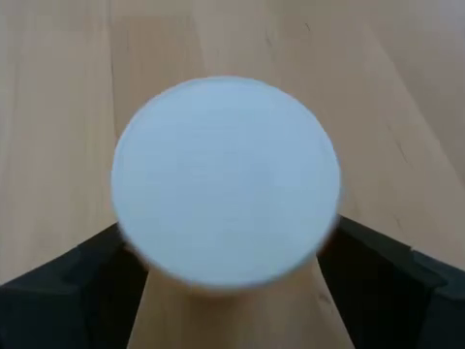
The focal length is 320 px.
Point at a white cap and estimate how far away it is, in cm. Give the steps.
Location: (228, 174)
Endpoints: (111, 183), (339, 183)
Apparent size = 339 - 111 = 228 px
Actual size ≈ 4.8 cm
Depth = focal length · actual size / apparent size = 320 · 4.8 / 228 = 6.7 cm
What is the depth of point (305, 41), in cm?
17.7
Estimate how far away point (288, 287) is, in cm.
11.7
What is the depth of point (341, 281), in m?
0.089
